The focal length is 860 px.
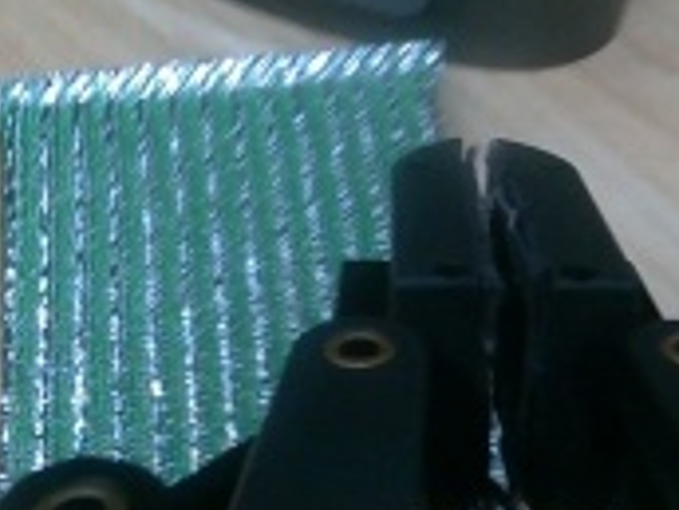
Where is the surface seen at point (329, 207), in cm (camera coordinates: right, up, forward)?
(-0.2, 1.0, 17.7)

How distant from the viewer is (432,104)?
187 mm

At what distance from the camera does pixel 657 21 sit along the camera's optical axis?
0.662 feet

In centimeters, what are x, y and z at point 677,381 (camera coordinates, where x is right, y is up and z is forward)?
(2.7, -1.0, 6.7)

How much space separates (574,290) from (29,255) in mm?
128

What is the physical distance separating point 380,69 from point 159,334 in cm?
7.4

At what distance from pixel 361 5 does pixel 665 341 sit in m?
0.129

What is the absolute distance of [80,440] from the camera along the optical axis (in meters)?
0.157

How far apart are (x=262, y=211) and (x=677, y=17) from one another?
113mm

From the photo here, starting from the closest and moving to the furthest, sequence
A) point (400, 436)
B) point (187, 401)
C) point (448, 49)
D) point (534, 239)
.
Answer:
point (400, 436) → point (534, 239) → point (187, 401) → point (448, 49)

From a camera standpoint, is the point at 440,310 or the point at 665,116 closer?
the point at 440,310

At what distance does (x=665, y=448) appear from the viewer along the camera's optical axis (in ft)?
0.207

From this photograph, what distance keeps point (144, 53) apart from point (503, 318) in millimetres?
137

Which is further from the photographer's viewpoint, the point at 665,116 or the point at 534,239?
the point at 665,116

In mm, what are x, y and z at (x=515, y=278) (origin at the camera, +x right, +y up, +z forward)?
(17, -2, 84)

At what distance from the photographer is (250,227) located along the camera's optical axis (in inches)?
6.95

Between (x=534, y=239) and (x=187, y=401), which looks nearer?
(x=534, y=239)

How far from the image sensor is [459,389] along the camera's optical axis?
0.266 feet

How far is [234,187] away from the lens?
0.588 feet

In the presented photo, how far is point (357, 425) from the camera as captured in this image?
0.212 ft

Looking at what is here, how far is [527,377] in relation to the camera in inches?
3.14

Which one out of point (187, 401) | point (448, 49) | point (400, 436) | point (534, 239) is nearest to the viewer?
point (400, 436)
